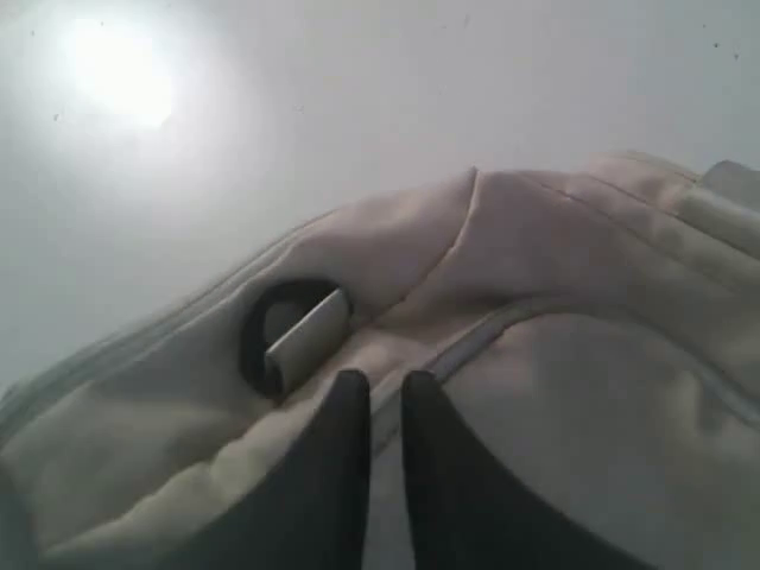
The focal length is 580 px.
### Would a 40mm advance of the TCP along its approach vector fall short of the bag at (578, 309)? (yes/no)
yes

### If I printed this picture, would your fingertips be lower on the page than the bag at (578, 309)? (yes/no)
Yes.

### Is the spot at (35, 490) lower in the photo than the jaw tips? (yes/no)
Yes.

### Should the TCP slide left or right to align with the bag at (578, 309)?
Easy: right.

